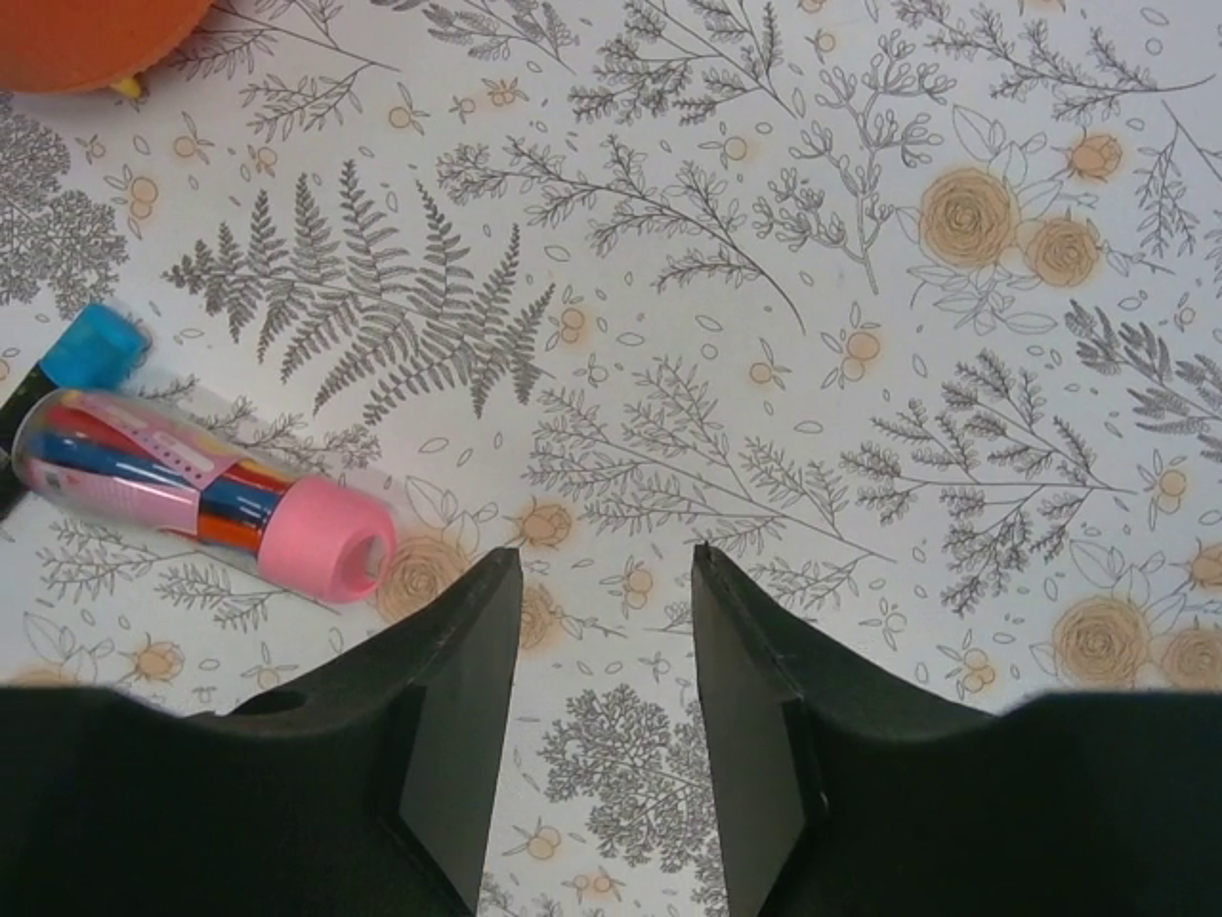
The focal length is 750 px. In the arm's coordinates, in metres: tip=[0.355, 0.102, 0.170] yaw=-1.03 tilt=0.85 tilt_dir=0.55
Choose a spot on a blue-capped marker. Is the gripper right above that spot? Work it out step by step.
Blue-capped marker: pixel (100, 348)
Spot straight below the gripper: (614, 507)
Gap right in the image ≈ -0.201 m
Gap up in the image ≈ 0.064 m
Image right, in the arm's axes = (cos(yaw), sin(yaw)) = (cos(-1.03), sin(-1.03)) = (0.515, -0.857)
Image up, in the arm's axes = (-sin(yaw), cos(yaw)) = (0.857, 0.515)
Move = gap right × image right + gap up × image up = -0.201 × (0.515, -0.857) + 0.064 × (0.857, 0.515) = (-0.049, 0.205) m
Target = tip + move = (0.355, 0.102) + (-0.049, 0.205) = (0.306, 0.307) m
Length of the move = √((-0.049)² + 0.205²) = 0.211 m
Lined up (within 0.02 m)? 0.211 ≥ 0.02, so no
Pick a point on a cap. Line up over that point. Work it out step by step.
Cap: pixel (329, 533)
Spot straight below the gripper: (614, 507)
Gap right in the image ≈ -0.102 m
Gap up in the image ≈ -0.007 m
Image right, in the arm's axes = (cos(yaw), sin(yaw)) = (cos(-1.03), sin(-1.03)) = (0.515, -0.857)
Image up, in the arm's axes = (-sin(yaw), cos(yaw)) = (0.857, 0.515)
Move = gap right × image right + gap up × image up = -0.102 × (0.515, -0.857) + (-0.007) × (0.857, 0.515) = (-0.059, 0.084) m
Target = tip + move = (0.355, 0.102) + (-0.059, 0.084) = (0.296, 0.186) m
Length of the move = √((-0.059)² + 0.084²) = 0.103 m
Lined up before the move (within 0.02 m)? 0.103 ≥ 0.02, so no
